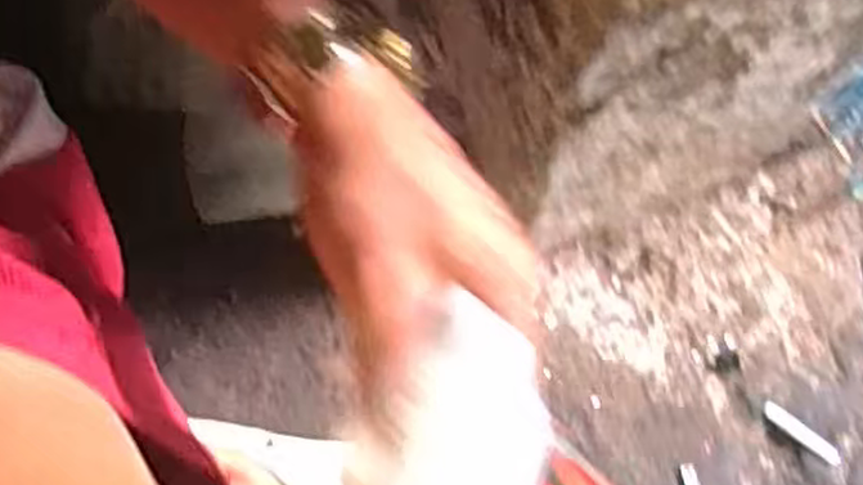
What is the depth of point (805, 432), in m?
0.673
